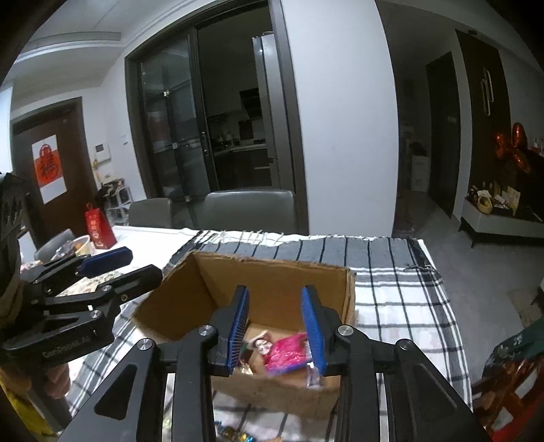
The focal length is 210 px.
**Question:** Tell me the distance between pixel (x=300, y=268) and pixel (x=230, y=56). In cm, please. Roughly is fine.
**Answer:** 396 cm.

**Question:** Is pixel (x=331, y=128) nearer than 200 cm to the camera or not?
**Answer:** Yes.

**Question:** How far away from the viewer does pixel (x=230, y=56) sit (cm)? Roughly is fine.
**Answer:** 258 cm.

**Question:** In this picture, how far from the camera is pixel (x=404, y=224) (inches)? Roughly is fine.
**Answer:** 61 in.

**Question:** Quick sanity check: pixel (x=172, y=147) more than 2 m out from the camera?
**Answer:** No.

